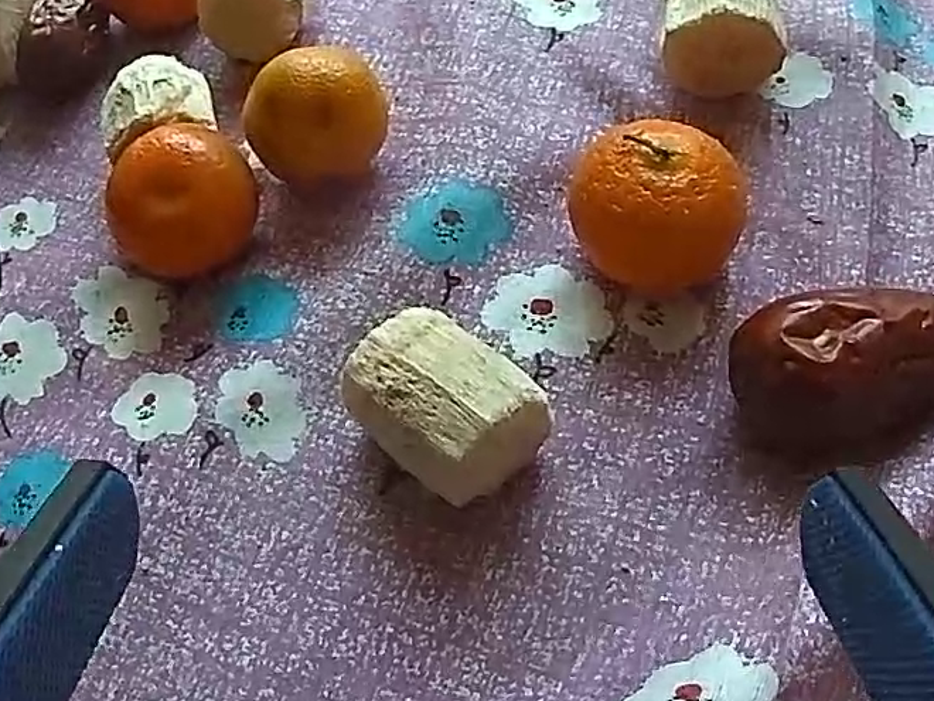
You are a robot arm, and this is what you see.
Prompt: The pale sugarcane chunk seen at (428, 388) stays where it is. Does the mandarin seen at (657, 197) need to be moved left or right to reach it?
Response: left

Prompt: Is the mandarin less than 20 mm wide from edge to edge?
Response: no

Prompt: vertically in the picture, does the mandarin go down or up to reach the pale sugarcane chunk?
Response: down

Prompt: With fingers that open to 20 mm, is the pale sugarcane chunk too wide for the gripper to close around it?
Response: yes

